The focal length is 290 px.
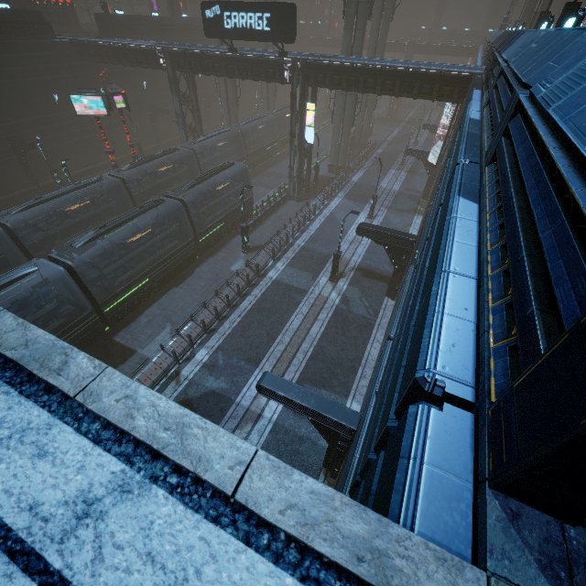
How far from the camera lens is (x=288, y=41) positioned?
20.4 metres

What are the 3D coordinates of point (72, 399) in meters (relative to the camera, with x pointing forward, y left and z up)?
(1.96, 1.48, -0.71)

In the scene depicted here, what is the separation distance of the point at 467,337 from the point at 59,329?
18.8 m

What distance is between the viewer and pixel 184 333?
16219 millimetres

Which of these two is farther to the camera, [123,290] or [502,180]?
[123,290]

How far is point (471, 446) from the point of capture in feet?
6.48

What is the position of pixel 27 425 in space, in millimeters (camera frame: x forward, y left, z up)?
(1838, 1668, -830)

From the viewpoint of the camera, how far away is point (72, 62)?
31.8 metres

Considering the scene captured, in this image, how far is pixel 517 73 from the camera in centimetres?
607

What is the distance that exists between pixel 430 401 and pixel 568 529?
100 centimetres

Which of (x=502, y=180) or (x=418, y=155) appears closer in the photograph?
(x=502, y=180)

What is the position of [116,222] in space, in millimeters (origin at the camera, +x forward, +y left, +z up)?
(16891, 10161, 4091)

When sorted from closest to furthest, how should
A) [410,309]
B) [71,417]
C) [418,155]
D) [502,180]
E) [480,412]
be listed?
[71,417]
[480,412]
[502,180]
[410,309]
[418,155]

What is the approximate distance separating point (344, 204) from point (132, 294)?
2230cm

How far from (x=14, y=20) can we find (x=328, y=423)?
1718 inches

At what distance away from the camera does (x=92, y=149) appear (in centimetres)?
3638

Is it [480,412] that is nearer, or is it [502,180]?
[480,412]

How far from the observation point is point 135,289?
59.9 feet

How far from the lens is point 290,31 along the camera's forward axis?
2003 cm

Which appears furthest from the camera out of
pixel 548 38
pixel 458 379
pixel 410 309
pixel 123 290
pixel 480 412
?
pixel 123 290

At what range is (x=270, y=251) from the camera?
2347 centimetres

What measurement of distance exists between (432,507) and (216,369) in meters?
15.4

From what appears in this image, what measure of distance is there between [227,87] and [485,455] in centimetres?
4507
